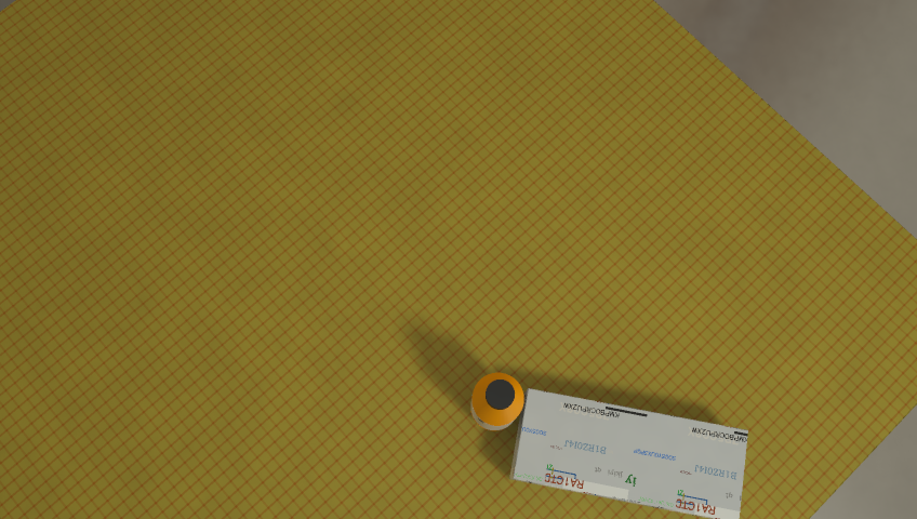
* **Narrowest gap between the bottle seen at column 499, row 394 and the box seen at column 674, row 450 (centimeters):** 0.5
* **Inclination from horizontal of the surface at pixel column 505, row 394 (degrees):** 0
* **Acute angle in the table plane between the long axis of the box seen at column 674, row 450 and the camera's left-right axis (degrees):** 11
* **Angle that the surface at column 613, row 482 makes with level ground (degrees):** 0
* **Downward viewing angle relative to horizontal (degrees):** 75
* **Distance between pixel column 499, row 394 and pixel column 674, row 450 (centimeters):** 22.5
